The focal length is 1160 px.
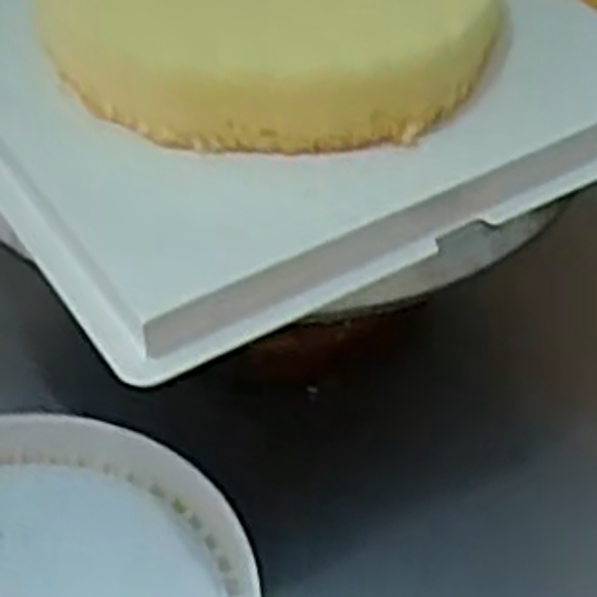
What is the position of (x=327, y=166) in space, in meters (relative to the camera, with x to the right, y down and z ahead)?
(0.011, -0.051, 0.457)

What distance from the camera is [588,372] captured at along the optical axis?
1.919ft

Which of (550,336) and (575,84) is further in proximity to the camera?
(550,336)

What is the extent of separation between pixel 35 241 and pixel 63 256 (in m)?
0.020

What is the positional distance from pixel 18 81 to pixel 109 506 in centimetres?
18.3

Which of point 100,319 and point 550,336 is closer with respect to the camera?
point 100,319

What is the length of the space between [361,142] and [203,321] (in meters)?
0.103

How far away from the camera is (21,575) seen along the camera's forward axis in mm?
500

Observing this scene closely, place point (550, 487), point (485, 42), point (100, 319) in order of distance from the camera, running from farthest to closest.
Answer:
point (550, 487)
point (485, 42)
point (100, 319)

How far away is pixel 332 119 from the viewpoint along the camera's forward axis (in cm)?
45.4

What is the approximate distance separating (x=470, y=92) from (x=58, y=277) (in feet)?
0.590

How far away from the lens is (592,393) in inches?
23.28

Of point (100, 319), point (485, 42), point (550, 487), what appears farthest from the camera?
point (550, 487)

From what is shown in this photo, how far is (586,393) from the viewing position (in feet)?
1.939

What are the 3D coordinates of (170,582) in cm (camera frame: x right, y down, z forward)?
(-5.4, 12.1, 49.4)

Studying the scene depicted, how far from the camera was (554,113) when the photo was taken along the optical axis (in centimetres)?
48.3

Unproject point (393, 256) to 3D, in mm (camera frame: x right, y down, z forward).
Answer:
(36, -16, 441)

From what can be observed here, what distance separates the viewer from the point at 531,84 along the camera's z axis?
492 millimetres

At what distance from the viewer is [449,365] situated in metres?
0.578

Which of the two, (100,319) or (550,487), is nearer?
(100,319)

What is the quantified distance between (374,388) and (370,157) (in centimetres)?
15.9

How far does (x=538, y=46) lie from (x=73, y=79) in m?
0.195

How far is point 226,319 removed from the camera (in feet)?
1.368
